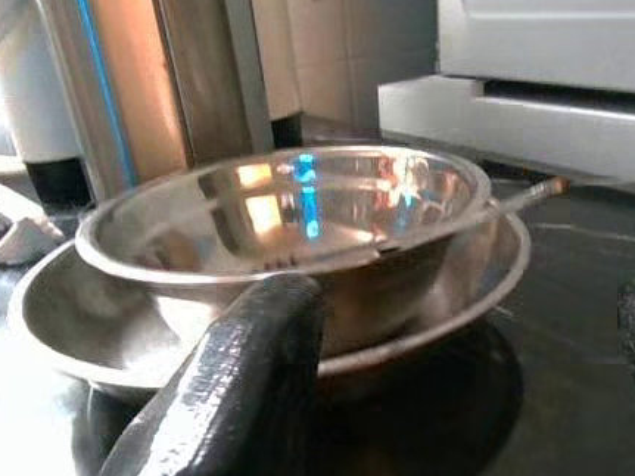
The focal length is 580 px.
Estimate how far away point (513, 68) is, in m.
0.436
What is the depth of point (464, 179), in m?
0.210
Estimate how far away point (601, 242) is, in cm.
31.1
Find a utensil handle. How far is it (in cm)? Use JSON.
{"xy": [212, 422], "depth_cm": 6.0}
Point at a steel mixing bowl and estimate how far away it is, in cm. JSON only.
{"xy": [196, 235], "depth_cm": 23.8}
